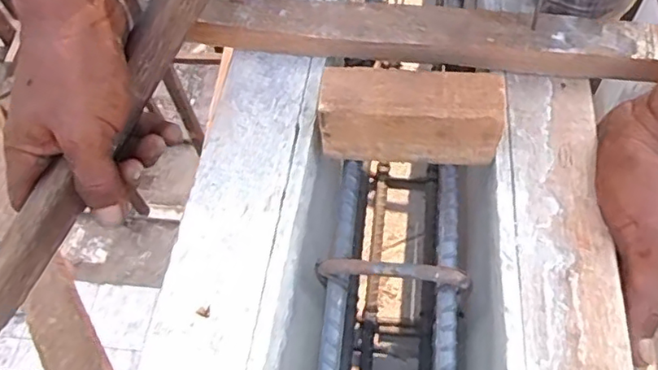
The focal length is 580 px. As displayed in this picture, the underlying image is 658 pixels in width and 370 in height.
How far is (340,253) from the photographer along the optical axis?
1.086ft

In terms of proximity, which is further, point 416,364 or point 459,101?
point 416,364

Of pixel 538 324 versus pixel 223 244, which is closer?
pixel 538 324

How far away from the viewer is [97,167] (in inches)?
12.23

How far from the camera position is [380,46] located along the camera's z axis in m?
0.36

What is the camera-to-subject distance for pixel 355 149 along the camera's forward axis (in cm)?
34.3

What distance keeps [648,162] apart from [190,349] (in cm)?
24.7

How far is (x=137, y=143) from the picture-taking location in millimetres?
349

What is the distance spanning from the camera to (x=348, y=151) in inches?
13.65

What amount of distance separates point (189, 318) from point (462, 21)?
0.774ft

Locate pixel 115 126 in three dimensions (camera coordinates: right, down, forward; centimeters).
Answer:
(-11.3, -3.2, 30.6)

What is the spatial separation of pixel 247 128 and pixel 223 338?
0.418ft

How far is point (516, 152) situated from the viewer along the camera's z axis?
1.097 feet

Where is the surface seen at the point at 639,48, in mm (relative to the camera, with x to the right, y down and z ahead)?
(183, -81, 334)

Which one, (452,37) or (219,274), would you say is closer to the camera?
(219,274)

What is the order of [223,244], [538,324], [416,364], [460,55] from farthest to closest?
1. [416,364]
2. [460,55]
3. [223,244]
4. [538,324]

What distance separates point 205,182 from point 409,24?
0.16 meters

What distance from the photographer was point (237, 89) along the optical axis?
0.37 meters

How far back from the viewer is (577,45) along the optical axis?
339 millimetres

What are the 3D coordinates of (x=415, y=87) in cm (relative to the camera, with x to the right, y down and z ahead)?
(4.8, -5.4, 31.5)

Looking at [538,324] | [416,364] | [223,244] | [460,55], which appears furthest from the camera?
[416,364]

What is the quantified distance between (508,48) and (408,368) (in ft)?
1.00

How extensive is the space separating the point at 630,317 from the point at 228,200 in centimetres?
21.8
